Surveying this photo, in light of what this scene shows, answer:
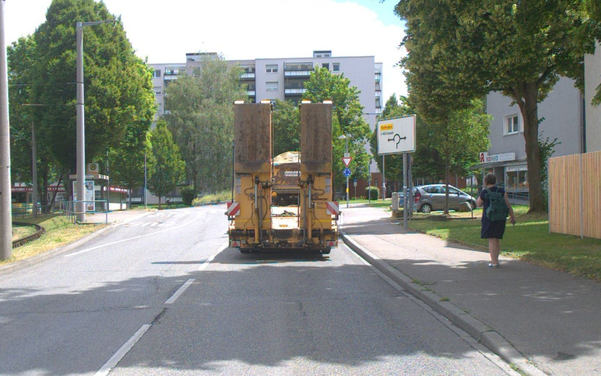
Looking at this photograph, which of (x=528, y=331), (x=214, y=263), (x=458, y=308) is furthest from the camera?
(x=214, y=263)

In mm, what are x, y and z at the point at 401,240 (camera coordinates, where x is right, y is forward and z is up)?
(2921, 19940, -1451)

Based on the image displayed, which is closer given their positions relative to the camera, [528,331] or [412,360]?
[412,360]

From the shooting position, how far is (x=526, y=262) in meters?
13.5

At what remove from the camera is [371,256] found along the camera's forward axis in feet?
52.1

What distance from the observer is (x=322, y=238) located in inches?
616

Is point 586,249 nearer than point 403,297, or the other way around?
point 403,297

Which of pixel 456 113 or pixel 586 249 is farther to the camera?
pixel 456 113

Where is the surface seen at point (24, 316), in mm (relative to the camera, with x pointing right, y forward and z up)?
(-3478, 8613, -1543)

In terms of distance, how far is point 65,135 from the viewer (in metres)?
44.5

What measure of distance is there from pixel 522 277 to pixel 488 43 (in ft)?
52.2

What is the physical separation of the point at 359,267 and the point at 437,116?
17198 millimetres

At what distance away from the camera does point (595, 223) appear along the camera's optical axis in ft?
52.2

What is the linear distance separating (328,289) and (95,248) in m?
10.2

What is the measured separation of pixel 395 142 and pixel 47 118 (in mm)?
28516

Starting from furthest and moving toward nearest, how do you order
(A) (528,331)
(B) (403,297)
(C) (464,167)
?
(C) (464,167) > (B) (403,297) > (A) (528,331)

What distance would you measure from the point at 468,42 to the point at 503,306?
19297 millimetres

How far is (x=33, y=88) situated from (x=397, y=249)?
37498 millimetres

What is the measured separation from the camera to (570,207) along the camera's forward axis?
17.4 metres

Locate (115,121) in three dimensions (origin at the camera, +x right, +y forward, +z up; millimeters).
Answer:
(-12001, 44504, 4117)

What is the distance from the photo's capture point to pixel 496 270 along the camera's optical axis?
12.4 metres

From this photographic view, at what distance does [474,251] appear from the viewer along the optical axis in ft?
53.0

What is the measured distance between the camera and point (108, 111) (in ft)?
145
